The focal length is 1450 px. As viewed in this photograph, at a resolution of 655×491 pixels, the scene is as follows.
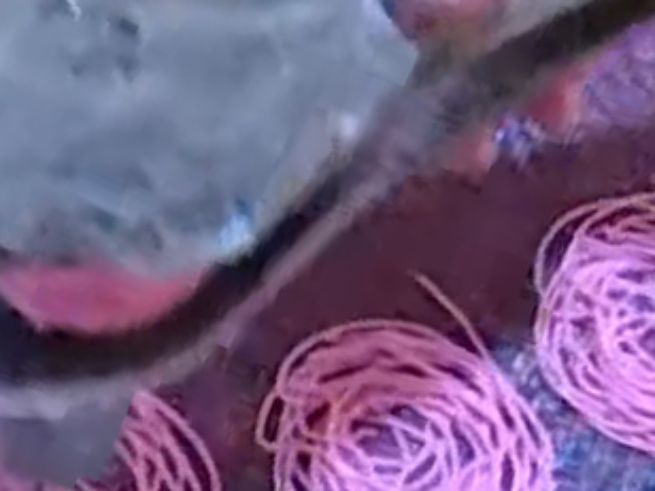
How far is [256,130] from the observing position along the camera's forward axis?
23.4 centimetres

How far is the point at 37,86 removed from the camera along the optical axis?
22.3 centimetres

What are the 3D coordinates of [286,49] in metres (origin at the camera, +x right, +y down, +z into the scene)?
(-0.007, -0.032, 0.241)

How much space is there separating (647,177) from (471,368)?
0.304ft

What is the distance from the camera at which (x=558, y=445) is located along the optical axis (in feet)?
1.382

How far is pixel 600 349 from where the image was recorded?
0.434 m

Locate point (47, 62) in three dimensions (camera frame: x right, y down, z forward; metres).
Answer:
(-0.044, -0.029, 0.227)

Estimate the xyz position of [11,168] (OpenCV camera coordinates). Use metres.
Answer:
(-0.048, -0.012, 0.218)

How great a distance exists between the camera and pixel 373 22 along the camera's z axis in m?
0.251

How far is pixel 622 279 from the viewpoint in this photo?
0.449 meters

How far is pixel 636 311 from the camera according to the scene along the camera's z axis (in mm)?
443

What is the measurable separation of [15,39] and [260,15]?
41 millimetres

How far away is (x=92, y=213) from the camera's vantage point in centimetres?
22.2

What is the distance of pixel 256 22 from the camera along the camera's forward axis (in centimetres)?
24.2
